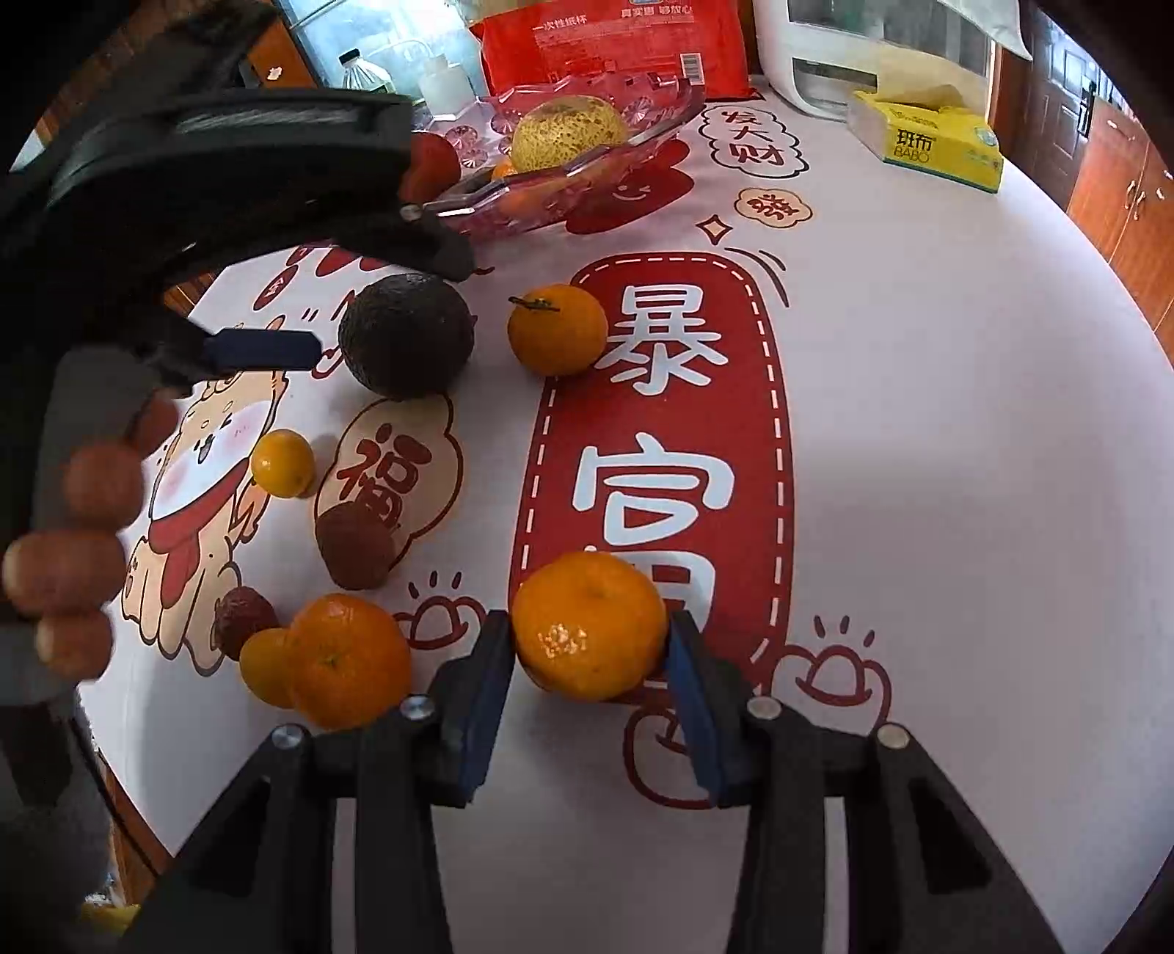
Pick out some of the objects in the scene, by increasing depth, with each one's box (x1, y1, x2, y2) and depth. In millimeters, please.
1. brown lychee: [214, 586, 280, 661], 137 mm
2. brown lychee: [316, 501, 398, 591], 142 mm
3. dark avocado: [338, 272, 474, 400], 154 mm
4. yellow speckled pear: [510, 95, 629, 172], 170 mm

